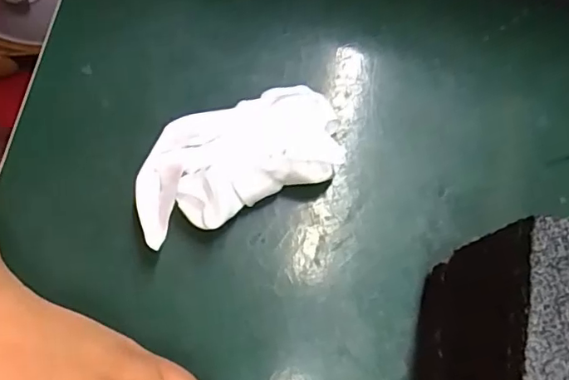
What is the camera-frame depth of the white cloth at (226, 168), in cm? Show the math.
Edges: (134, 197), (336, 122)
Physical size across the line of sight ~ 9.1 cm
Apparent size = sqrt((336 - 134)**2 + (197 - 122)**2) = 215 px
Focal length ~ 550 px
Distance from the camera = focal length * physical size / apparent size = 550 * 9.1 / 215 = 23.3 cm
